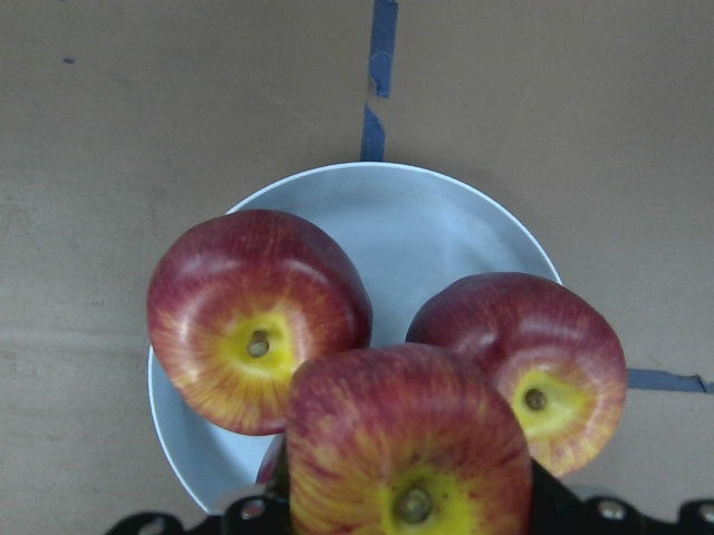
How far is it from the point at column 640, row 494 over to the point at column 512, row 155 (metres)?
My estimate is 0.183 m.
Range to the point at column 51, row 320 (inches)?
About 8.8 in from the camera.
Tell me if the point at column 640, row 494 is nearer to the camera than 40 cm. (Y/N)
Y
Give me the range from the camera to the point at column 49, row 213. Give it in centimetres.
Maybe 21.7 cm.
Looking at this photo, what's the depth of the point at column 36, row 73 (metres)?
Looks like 0.208 m.
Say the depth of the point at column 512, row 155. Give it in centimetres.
22.6 cm, roughly.
